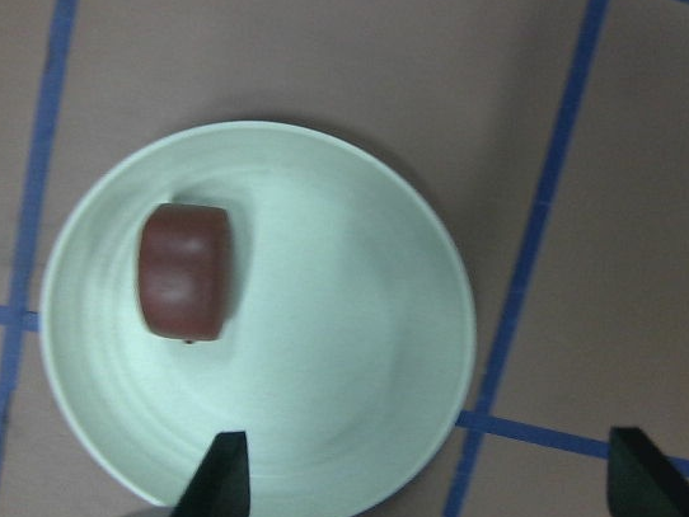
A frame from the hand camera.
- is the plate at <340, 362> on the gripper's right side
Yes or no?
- No
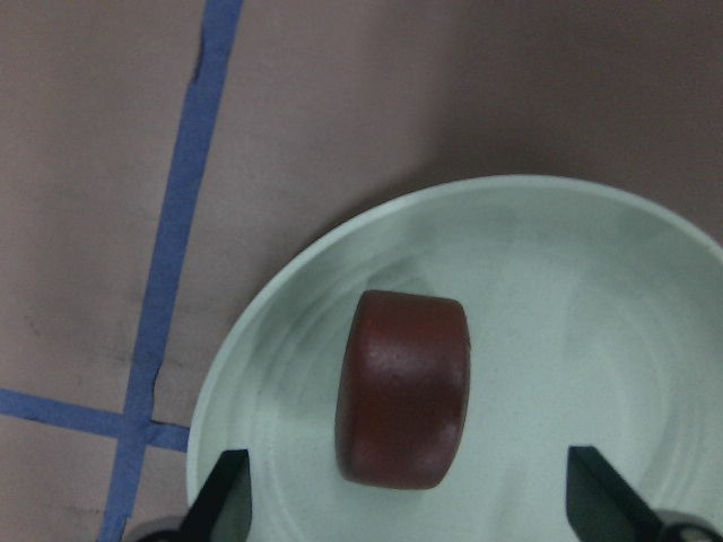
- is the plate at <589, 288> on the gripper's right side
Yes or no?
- Yes
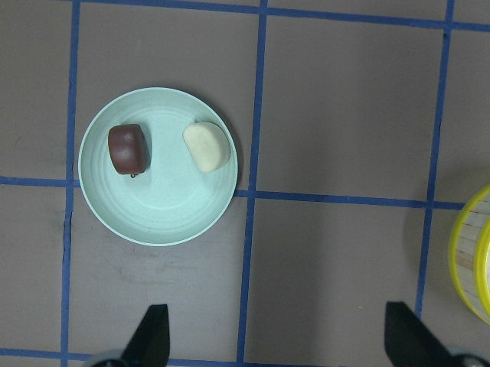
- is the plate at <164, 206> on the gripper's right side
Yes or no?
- No
